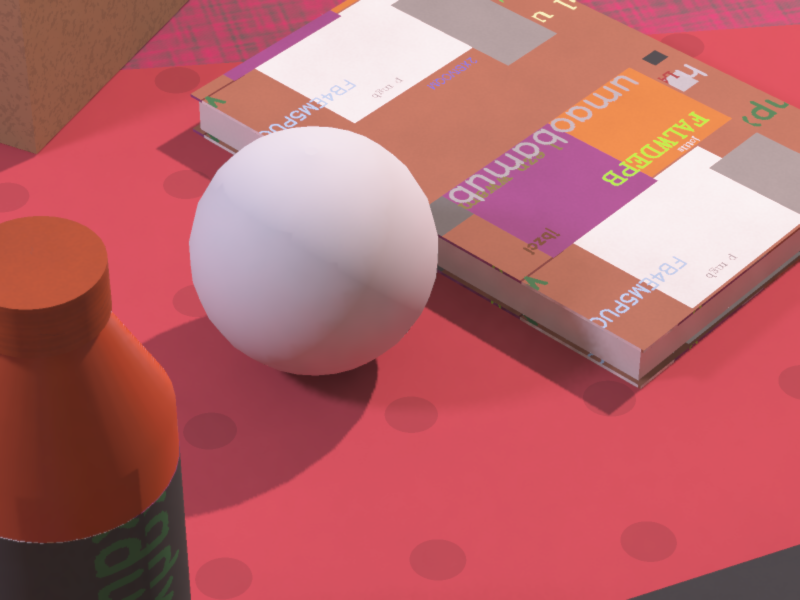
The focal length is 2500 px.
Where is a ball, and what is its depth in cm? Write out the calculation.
Position in the image: (313, 250)
Opposite edges: (226, 162), (401, 338)
Size in pixels = √((401 - 226)² + (338 - 162)²) = 248 px
Real size ≈ 6.5 cm
Depth = focal length × real size / size in pixels = 2500 × 6.5 / 248 = 65.5 cm
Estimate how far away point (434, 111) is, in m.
0.75
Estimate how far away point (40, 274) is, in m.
0.51
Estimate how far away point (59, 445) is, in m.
0.51
